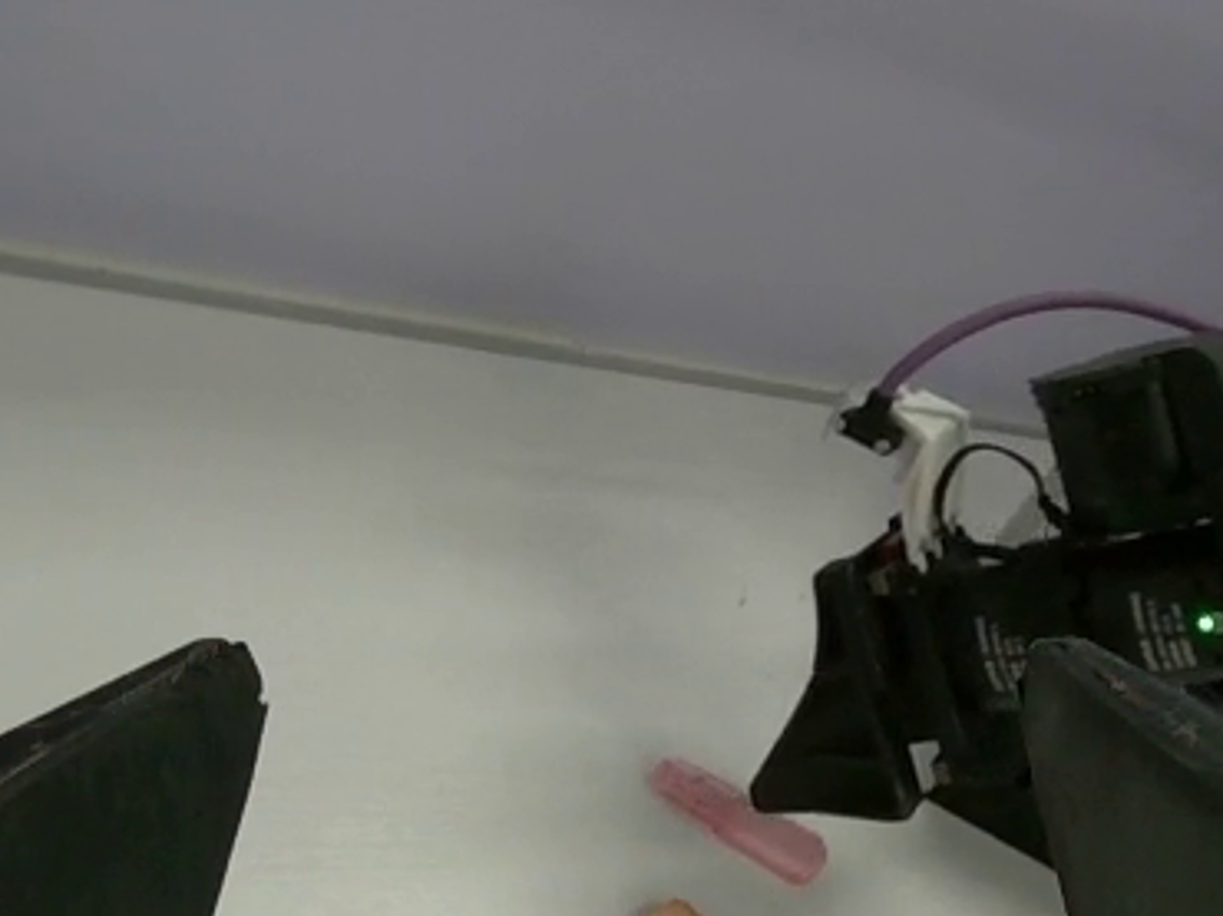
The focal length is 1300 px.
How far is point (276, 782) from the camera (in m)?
0.50
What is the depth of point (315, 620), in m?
0.57
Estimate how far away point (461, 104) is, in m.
0.71
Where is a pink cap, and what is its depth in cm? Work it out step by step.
Position in the image: (785, 848)
Endpoints: (655, 771), (820, 868)
Size in the image = sqrt((820 - 655)**2 + (868 - 771)**2) = 191 px
True size ~ 8.5 cm
Depth = focal length * true size / size in the image = 1300 * 8.5 / 191 = 57.9 cm
